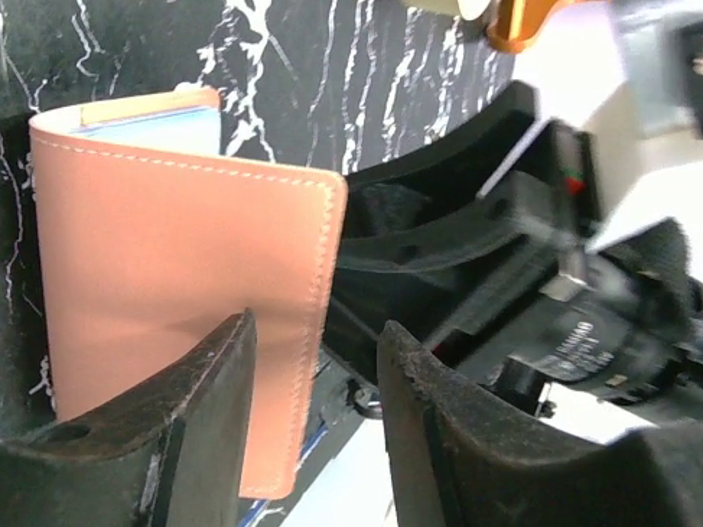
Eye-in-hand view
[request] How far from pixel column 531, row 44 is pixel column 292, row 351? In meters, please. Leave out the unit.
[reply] 0.414
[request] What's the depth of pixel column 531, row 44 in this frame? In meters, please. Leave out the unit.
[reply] 0.471
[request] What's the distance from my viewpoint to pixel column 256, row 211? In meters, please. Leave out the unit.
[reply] 0.134
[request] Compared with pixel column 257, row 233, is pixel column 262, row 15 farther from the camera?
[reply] yes
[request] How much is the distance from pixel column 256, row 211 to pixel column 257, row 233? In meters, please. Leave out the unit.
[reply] 0.006
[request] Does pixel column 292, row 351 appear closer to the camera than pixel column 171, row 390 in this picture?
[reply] no
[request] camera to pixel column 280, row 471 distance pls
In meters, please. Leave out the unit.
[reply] 0.164
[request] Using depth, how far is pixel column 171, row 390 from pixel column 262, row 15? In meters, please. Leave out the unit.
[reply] 0.164
